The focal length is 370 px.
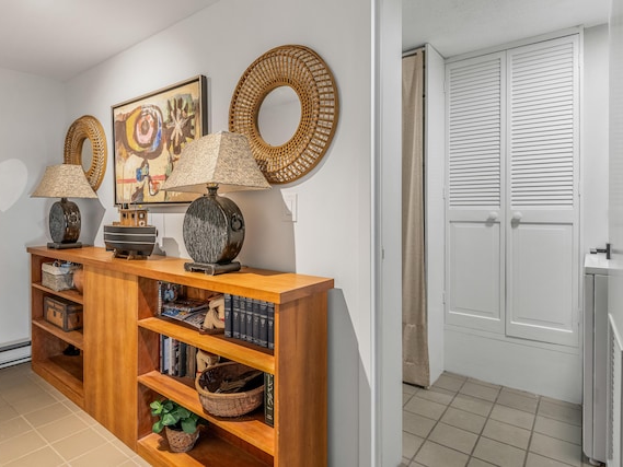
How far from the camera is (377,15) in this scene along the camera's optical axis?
153 centimetres

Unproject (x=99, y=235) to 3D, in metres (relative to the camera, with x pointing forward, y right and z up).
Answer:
(3.00, -1.69, -0.02)

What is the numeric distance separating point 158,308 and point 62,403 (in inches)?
45.1

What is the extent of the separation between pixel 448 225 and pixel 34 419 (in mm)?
3005

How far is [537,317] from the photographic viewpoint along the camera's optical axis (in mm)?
2515

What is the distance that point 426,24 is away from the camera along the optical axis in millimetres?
2330

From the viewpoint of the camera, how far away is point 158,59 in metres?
2.45

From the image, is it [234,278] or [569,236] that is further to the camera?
[569,236]

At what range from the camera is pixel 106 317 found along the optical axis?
212 cm

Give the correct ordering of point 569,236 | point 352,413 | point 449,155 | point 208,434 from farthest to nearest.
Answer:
point 449,155 > point 569,236 > point 208,434 > point 352,413

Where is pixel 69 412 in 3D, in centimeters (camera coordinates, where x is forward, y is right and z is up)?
(233, -149, -111)

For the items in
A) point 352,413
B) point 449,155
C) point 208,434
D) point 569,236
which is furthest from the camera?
point 449,155

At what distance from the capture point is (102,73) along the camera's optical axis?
2920mm

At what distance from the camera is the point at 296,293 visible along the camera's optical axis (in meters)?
1.40

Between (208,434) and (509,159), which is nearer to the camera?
(208,434)

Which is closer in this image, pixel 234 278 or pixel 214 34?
pixel 234 278

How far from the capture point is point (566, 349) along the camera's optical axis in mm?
2412

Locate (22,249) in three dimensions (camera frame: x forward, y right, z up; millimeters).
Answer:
(3189, -2433, -138)

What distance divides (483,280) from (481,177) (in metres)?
0.75

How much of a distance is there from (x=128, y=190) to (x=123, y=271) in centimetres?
89

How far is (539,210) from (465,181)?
0.53 metres

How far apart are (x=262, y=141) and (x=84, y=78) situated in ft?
7.21

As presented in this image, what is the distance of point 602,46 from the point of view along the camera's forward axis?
2.31m
